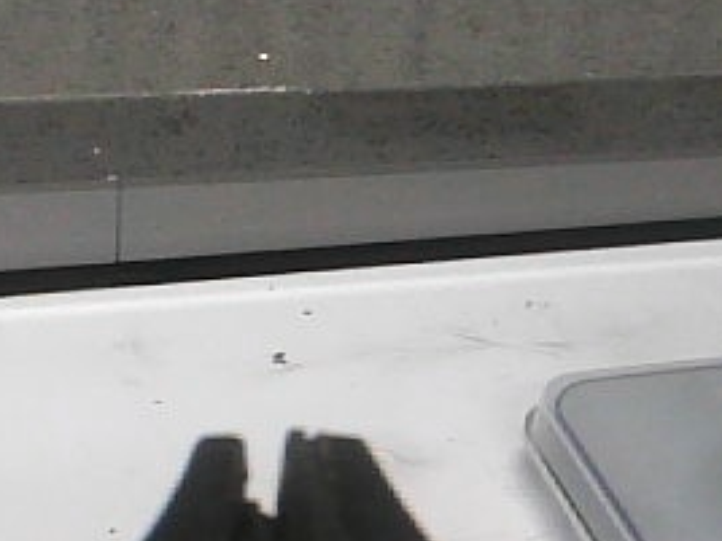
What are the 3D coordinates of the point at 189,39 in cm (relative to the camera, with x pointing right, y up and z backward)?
(-7.5, 10.1, -56.9)

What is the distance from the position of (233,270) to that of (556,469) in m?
0.190

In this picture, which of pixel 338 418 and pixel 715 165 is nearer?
pixel 338 418

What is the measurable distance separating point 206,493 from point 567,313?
496 millimetres

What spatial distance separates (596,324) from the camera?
1.948 feet

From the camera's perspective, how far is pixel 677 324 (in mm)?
601

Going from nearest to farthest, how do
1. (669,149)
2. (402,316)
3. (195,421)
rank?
(195,421) < (402,316) < (669,149)

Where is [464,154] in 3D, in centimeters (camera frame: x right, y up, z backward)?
(4.6, 5.1, -58.5)

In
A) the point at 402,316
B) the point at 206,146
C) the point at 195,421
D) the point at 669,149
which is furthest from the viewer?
the point at 669,149

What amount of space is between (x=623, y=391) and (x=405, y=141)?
14.9cm

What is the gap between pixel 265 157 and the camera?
1.824 feet

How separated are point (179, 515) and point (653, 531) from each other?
34.9 centimetres

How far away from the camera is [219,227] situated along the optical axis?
0.581m

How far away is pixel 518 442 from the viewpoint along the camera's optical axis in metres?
0.520

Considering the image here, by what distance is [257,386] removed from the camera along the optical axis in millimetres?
531

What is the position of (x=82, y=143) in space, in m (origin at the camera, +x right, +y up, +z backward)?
(-0.113, 0.051, -0.527)

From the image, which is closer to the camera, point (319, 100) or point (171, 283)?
point (319, 100)

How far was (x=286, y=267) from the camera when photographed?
1.978 feet

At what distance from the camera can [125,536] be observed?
45.4 centimetres

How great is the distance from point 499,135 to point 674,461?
179mm

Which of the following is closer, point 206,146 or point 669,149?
point 206,146

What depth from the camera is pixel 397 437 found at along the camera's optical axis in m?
0.515

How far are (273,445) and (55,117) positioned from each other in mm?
155
